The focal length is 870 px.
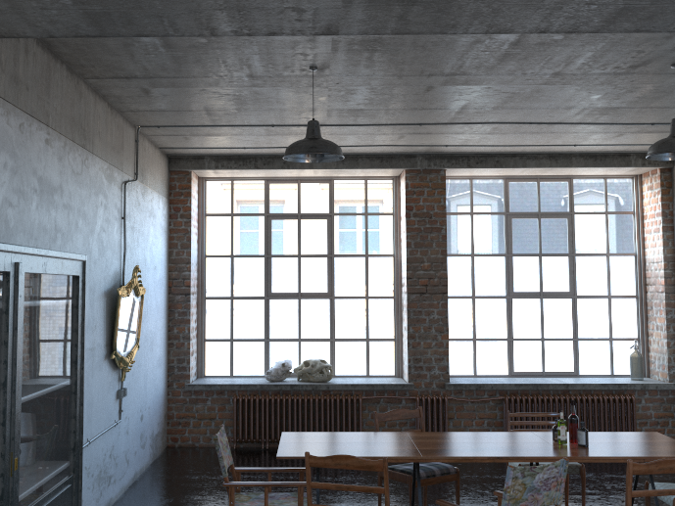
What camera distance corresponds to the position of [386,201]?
1261 cm

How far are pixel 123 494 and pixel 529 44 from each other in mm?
5924

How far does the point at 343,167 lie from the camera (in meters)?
11.7

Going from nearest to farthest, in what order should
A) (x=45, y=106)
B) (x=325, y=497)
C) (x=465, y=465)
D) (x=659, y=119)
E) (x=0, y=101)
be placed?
(x=0, y=101)
(x=45, y=106)
(x=325, y=497)
(x=659, y=119)
(x=465, y=465)

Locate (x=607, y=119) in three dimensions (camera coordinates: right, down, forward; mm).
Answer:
(2918, -1443, 9464)

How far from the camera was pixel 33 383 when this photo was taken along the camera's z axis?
14.2ft

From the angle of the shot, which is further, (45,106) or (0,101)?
(45,106)

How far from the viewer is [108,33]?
445 cm

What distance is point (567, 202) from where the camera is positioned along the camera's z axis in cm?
1267

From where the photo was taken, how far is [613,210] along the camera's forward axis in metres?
12.7

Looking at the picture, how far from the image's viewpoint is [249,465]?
34.2ft

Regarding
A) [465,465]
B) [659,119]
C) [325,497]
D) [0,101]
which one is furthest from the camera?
[465,465]

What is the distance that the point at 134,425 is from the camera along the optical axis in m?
9.53

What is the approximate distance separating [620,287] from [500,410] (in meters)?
2.63

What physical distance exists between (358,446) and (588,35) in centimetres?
347

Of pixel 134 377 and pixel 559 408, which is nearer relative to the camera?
pixel 134 377

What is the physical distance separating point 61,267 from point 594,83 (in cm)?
512

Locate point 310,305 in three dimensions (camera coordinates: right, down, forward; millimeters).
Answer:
(-397, 755, 12510)

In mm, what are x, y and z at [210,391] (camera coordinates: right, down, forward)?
(-1705, 1855, 11653)

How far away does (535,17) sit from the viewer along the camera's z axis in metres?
4.30

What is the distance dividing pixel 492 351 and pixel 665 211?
3035 mm

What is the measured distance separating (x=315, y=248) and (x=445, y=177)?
7.00 feet
